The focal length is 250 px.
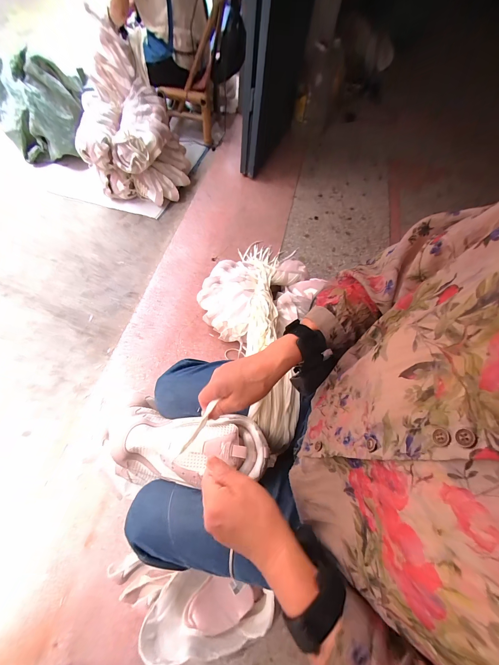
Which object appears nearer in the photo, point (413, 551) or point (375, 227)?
point (413, 551)

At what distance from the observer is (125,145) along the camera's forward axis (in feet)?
3.577

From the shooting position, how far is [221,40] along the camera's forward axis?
1440 millimetres

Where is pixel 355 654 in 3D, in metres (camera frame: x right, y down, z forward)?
(0.080, 0.243, 0.192)

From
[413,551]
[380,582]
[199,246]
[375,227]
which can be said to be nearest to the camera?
[413,551]

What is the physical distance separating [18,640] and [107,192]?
1572 millimetres

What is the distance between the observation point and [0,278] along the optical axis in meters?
1.104

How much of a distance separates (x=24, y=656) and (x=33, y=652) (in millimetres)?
19

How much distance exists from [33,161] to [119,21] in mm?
824

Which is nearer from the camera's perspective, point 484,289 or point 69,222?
point 484,289

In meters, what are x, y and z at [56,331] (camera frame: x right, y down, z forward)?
(-0.733, -0.002, 0.963)

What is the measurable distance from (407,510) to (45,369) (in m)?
1.121

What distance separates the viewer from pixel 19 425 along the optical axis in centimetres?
83.9

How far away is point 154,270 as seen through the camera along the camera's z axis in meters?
1.132

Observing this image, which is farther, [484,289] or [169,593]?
[169,593]

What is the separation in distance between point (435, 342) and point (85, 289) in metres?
1.219

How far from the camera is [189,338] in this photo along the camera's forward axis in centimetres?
97.3

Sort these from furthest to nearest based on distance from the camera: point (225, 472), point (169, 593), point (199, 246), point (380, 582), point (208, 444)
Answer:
point (199, 246) → point (169, 593) → point (208, 444) → point (225, 472) → point (380, 582)

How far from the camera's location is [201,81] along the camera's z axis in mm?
1381

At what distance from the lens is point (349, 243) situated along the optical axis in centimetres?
129.3

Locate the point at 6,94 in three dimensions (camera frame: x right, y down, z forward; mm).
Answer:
(-1228, -1201, 1282)

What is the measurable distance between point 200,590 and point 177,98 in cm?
204.6

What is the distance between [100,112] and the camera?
113.4 centimetres
